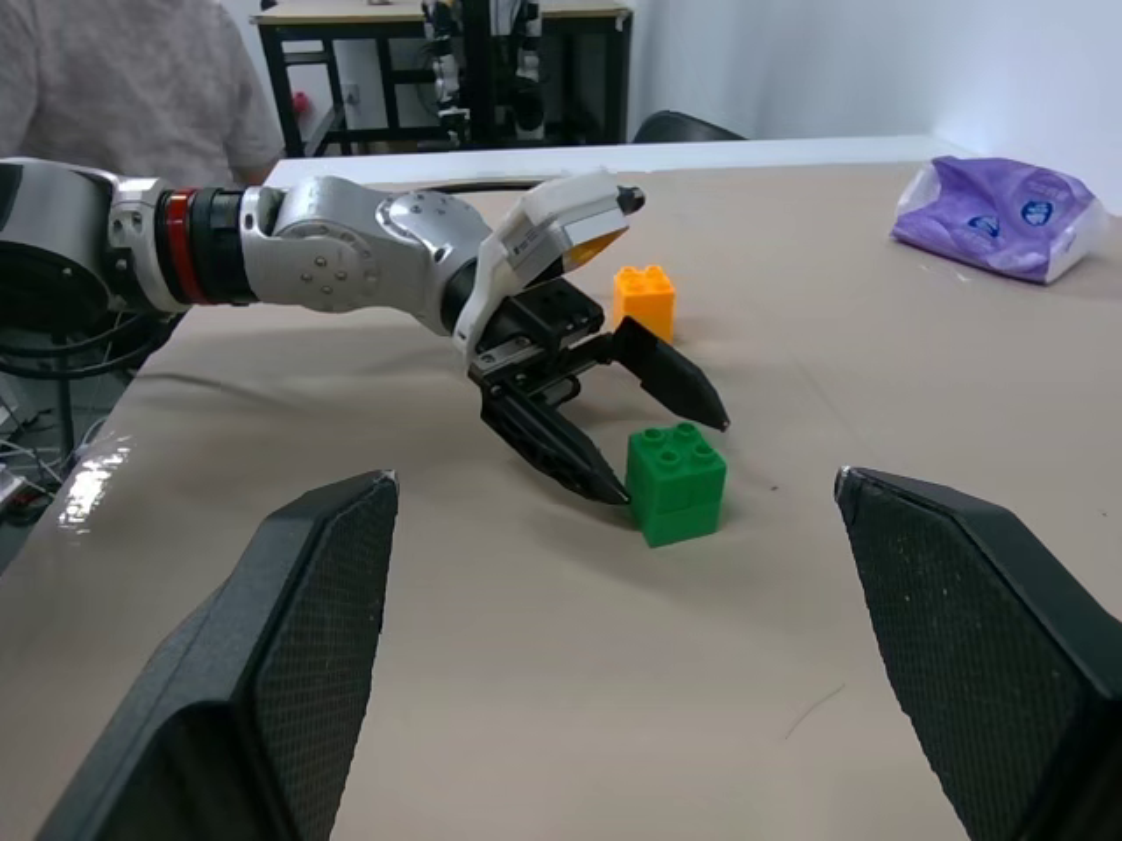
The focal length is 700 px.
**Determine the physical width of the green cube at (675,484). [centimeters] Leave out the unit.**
4.2

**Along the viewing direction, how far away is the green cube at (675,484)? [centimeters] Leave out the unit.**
27.1

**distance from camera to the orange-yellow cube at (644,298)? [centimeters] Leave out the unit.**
39.7

